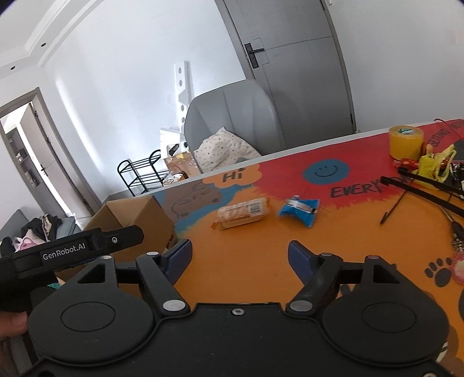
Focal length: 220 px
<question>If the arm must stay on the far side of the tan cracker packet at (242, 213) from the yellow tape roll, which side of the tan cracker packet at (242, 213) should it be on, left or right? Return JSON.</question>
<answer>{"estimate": "left"}</answer>
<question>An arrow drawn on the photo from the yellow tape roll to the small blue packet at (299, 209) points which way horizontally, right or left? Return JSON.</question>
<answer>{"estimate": "left"}</answer>
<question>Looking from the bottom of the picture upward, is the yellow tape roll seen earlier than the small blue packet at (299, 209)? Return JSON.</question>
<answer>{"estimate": "no"}</answer>
